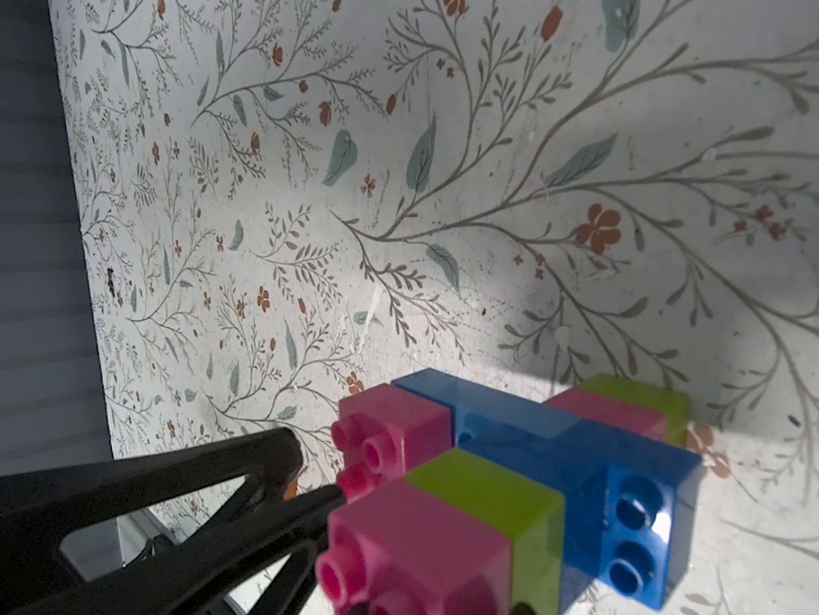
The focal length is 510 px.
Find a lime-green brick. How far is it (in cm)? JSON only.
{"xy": [661, 400], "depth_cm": 16.0}
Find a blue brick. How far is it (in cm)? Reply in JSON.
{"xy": [486, 410], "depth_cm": 14.7}
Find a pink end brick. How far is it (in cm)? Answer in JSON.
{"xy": [416, 560], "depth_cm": 8.8}
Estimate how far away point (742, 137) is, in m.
0.142
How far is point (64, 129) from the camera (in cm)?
62.6
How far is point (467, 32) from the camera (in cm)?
19.9
